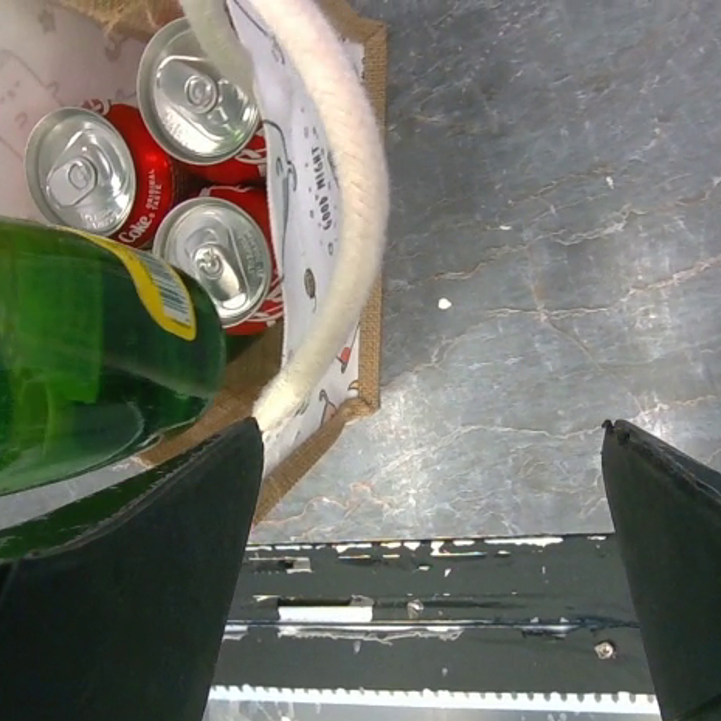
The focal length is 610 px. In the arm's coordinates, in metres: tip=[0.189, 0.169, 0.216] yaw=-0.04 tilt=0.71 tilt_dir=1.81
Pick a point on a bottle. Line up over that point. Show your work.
Bottle: pixel (84, 348)
Spot straight below the gripper: (514, 328)
Error right in the image ~ -0.103 m
Error up in the image ~ 0.018 m (measured in the arm's xy plane; from this camera angle, the point appears below the landing spot)
Image right, in the arm's axes = (cos(yaw), sin(yaw)) = (cos(-0.04), sin(-0.04)) = (0.999, -0.040)
Image up, in the arm's axes = (-sin(yaw), cos(yaw)) = (0.040, 0.999)
Move = error right * image right + error up * image up = -0.103 * (0.999, -0.040) + 0.018 * (0.040, 0.999) = (-0.102, 0.022) m
New position = tip + move = (0.189, 0.169) + (-0.102, 0.022) = (0.087, 0.191) m
Length of the move = sqrt((-0.102)**2 + 0.022**2) = 0.104 m
Lined up already (within 0.02 m)? 0.104 >= 0.02, so no
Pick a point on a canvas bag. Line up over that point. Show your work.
Canvas bag: pixel (31, 58)
Spot straight below the gripper: (514, 328)
Error right in the image ~ -0.201 m
Error up in the image ~ 0.127 m
Image right, in the arm's axes = (cos(yaw), sin(yaw)) = (cos(-0.04), sin(-0.04)) = (0.999, -0.040)
Image up, in the arm's axes = (-sin(yaw), cos(yaw)) = (0.040, 0.999)
Move = error right * image right + error up * image up = -0.201 * (0.999, -0.040) + 0.127 * (0.040, 0.999) = (-0.196, 0.135) m
New position = tip + move = (0.189, 0.169) + (-0.196, 0.135) = (-0.007, 0.304) m
Length of the move = sqrt((-0.196)**2 + 0.135**2) = 0.238 m
Lined up already (within 0.02 m)? 0.238 >= 0.02, so no
